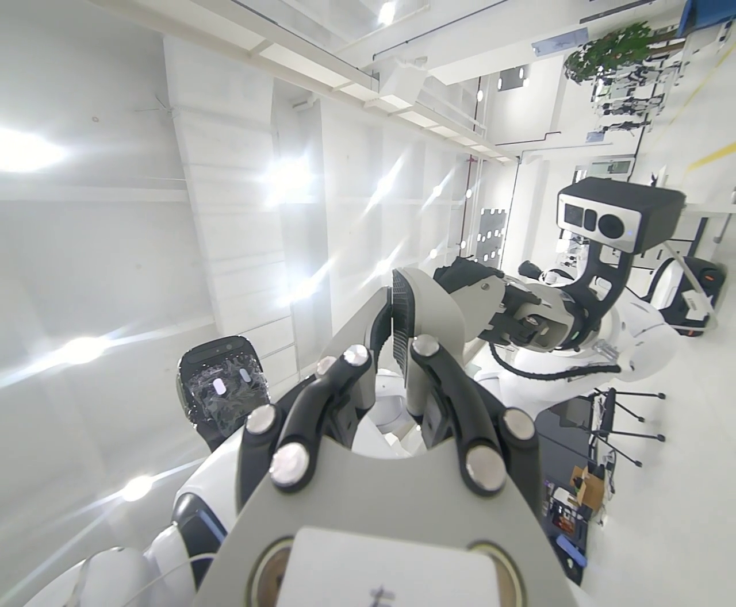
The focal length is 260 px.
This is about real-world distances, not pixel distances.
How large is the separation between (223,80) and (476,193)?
6.644m

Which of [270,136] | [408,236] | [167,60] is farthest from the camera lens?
[408,236]

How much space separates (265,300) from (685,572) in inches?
214.47

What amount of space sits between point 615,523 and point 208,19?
7.665 metres

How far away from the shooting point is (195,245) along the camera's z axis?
405.9cm

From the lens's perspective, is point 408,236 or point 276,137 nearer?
point 276,137

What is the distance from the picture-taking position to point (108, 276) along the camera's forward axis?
347.6 centimetres

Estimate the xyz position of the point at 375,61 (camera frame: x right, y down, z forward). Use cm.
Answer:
(-27.3, -415.0, 478.8)

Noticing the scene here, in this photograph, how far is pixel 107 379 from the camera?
3372 mm

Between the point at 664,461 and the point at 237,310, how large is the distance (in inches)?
222.16

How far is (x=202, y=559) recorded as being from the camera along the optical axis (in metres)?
0.309

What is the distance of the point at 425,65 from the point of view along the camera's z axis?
491.7 centimetres

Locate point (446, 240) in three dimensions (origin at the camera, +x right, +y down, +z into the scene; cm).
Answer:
(164.4, -126.3, 752.6)

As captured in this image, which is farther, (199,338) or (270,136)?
(270,136)

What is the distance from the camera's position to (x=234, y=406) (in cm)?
52.4

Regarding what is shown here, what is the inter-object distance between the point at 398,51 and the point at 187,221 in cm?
492.4

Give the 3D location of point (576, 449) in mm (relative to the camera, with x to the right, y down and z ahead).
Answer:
(2824, 2523, 3893)

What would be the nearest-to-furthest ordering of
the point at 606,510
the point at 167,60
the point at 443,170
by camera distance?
the point at 606,510
the point at 167,60
the point at 443,170

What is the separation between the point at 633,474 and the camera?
105.22 inches

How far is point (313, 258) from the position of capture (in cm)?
524.6

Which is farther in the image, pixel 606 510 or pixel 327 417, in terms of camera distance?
pixel 606 510

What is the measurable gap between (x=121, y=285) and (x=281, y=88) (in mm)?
4015

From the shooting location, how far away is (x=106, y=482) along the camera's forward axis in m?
3.488
